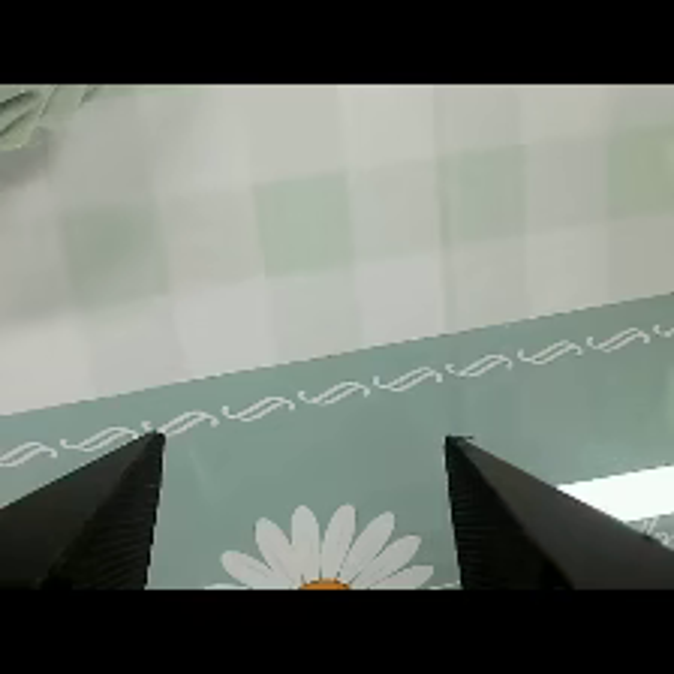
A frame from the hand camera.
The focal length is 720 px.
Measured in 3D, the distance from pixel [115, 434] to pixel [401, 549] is 14.9 centimetres.
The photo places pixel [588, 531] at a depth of 8.6 centimetres.
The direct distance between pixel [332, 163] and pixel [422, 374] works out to 10.3 centimetres.
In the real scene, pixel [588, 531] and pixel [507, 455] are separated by 27.2 centimetres, point to point.
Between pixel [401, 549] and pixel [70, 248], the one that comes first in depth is pixel [70, 248].
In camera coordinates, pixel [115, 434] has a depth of 31.0 centimetres.
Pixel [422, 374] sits 32.9 centimetres from the camera.
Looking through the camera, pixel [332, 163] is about 29.4 centimetres away.
